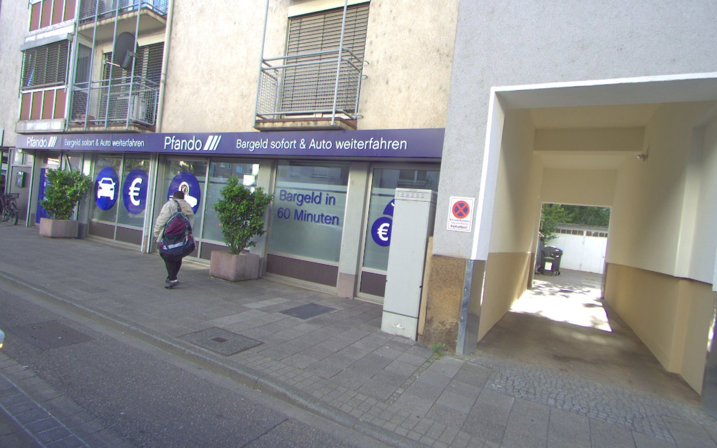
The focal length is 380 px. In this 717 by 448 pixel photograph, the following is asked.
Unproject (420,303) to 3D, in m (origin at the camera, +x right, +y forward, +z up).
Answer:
(0.80, 4.84, -0.99)

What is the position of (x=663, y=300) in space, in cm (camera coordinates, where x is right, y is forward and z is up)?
(458, 564, -110)

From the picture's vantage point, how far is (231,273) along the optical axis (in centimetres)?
712

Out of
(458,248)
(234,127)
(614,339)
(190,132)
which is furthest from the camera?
(190,132)

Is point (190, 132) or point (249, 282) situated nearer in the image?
point (249, 282)

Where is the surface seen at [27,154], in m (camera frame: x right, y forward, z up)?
(-10.88, 12.63, 2.18)

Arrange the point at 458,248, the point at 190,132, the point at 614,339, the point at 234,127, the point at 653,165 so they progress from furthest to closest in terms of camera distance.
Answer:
the point at 190,132, the point at 234,127, the point at 653,165, the point at 614,339, the point at 458,248

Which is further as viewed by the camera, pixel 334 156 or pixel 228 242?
pixel 228 242

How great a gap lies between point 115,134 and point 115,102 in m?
0.77

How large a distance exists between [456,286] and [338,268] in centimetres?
301

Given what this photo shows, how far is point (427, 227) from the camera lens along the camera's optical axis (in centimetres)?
485

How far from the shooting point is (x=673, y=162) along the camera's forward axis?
5.76 metres

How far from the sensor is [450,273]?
4606 mm

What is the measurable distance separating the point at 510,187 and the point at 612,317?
4.85 m

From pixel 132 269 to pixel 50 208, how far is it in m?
5.23

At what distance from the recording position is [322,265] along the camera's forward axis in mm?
7247

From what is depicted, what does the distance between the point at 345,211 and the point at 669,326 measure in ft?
16.9

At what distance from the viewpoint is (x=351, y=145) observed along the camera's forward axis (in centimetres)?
650

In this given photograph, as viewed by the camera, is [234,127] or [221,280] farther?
[234,127]

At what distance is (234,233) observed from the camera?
735cm

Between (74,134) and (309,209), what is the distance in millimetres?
8130

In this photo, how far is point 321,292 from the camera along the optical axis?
7.16 m

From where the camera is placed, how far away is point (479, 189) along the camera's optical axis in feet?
14.9
